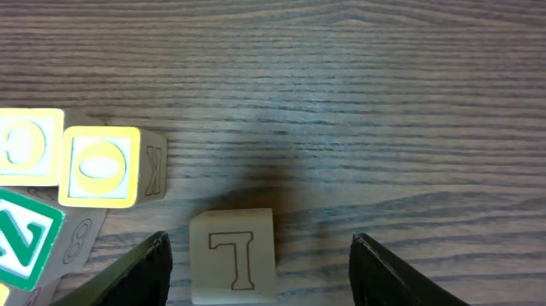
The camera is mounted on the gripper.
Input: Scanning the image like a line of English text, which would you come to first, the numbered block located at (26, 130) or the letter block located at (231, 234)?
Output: the numbered block
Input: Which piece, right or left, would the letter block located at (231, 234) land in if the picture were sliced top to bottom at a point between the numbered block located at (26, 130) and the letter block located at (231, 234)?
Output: right
